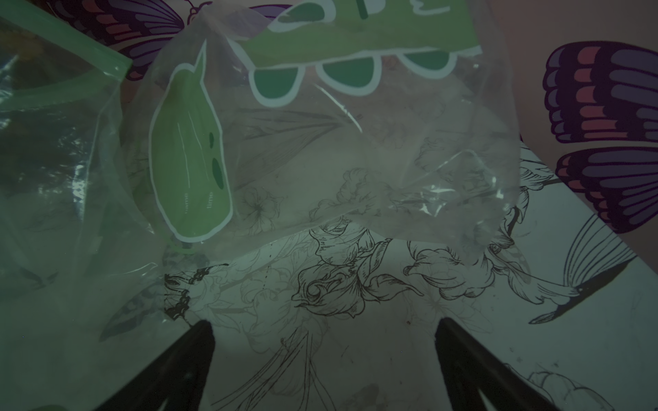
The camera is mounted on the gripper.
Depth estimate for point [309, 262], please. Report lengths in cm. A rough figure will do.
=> 19 centimetres.
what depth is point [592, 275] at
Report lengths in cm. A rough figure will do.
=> 17 centimetres.
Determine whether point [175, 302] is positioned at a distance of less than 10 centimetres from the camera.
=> No.
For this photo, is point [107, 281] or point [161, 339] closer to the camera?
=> Point [161, 339].
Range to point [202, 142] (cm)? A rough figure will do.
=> 13 centimetres.
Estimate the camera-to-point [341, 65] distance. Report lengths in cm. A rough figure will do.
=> 10 centimetres.
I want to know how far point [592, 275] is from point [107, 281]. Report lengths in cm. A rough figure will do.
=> 37 centimetres.
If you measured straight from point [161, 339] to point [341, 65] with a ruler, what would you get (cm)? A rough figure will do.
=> 20 centimetres.
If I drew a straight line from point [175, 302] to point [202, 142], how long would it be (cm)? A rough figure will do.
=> 12 centimetres.
